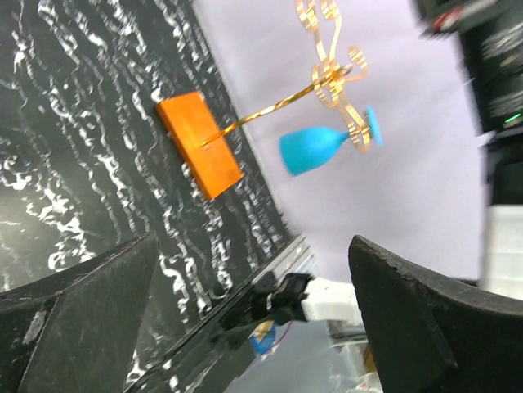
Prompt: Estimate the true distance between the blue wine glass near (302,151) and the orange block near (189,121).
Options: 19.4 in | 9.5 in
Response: 9.5 in

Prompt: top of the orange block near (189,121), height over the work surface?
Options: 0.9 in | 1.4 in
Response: 0.9 in

